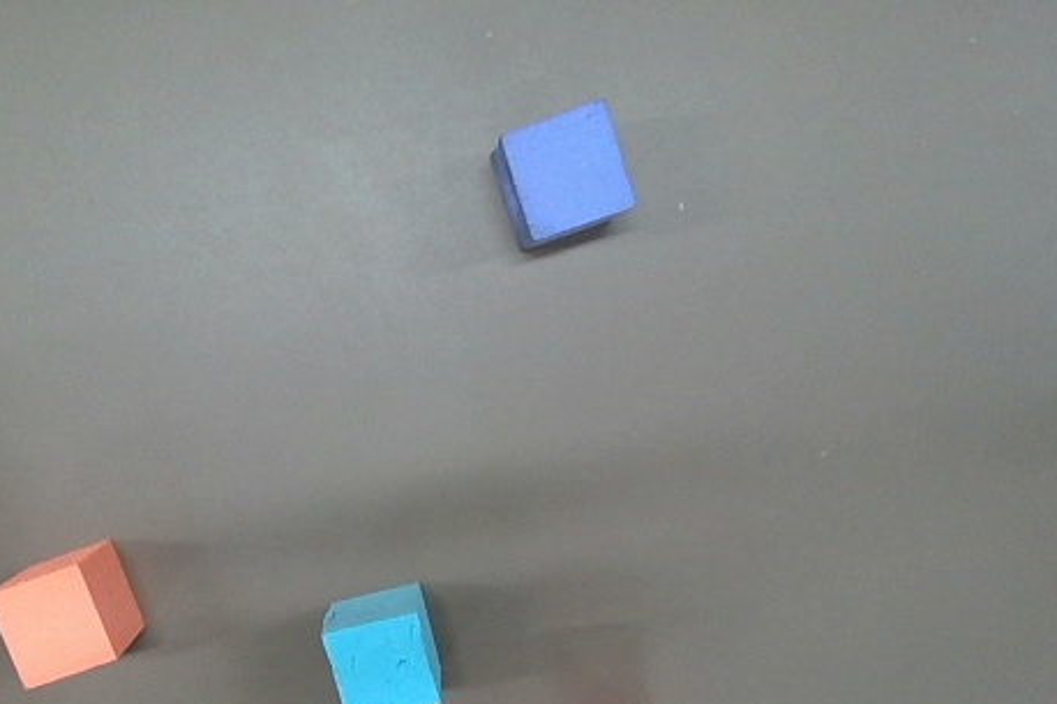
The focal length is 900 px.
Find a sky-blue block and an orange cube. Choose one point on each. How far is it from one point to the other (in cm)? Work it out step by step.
Sky-blue block: at (379, 633), depth ≈ 51.6 cm
Orange cube: at (65, 617), depth ≈ 52.0 cm
Offset across the image ≈ 18.3 cm
Depth offset = 52.0 - 51.6 = 0.4 cm
Total distance = √(offset across the image² + depth offset²) = √(18.3² + 0.4²) = 18.3 cm
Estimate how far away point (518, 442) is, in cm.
56.1
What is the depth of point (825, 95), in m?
0.525
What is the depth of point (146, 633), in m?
0.585
